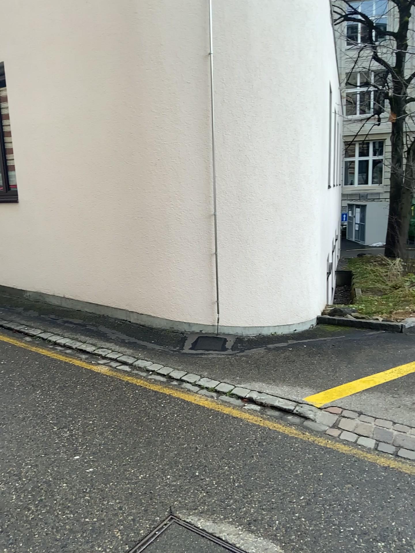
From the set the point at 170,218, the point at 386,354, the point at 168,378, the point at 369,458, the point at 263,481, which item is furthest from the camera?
the point at 170,218

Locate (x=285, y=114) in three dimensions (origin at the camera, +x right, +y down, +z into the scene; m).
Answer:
(0.82, -1.62, 4.78)

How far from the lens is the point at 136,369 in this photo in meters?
4.08

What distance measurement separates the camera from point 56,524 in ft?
7.12

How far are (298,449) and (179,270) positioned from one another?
2449 mm

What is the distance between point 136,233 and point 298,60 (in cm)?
254

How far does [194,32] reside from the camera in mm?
4371

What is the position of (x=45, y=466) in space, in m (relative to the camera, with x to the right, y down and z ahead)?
(-0.91, 1.11, 2.61)

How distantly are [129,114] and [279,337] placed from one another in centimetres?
281

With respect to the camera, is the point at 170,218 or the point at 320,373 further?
the point at 170,218

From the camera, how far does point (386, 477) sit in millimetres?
2521

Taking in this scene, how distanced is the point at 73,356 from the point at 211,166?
2285mm

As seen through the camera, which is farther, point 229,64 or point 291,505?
point 229,64

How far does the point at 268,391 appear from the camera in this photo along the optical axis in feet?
11.9

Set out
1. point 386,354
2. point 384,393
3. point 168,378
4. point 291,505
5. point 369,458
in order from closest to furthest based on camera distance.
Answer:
point 291,505, point 369,458, point 384,393, point 168,378, point 386,354

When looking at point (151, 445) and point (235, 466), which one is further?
point (151, 445)

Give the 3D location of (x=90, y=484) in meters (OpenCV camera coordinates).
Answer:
(-0.62, 1.15, 2.47)

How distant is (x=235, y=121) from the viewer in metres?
4.53

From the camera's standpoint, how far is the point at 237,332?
195 inches

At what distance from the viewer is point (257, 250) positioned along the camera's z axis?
4.83 meters

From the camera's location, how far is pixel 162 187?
472cm

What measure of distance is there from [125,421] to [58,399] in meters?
0.64

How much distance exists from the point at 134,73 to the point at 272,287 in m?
2.62
